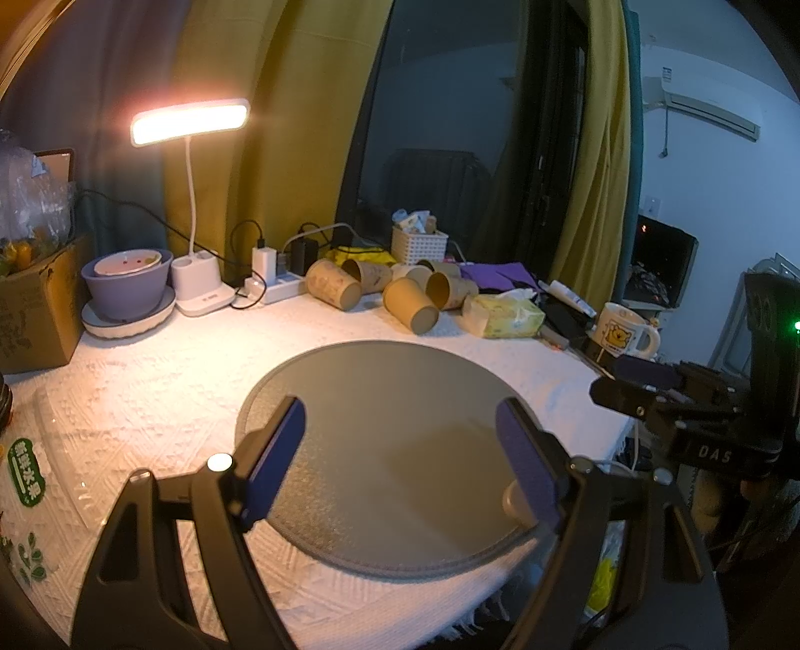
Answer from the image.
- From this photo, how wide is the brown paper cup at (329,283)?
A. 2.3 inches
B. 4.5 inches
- A. 2.3 inches
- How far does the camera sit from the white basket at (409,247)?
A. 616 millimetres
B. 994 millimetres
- A. 616 millimetres
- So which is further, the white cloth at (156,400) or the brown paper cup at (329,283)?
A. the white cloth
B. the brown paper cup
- B. the brown paper cup
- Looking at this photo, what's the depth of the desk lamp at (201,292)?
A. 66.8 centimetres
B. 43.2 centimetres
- B. 43.2 centimetres
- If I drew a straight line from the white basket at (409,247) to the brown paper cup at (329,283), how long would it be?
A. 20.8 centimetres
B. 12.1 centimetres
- A. 20.8 centimetres
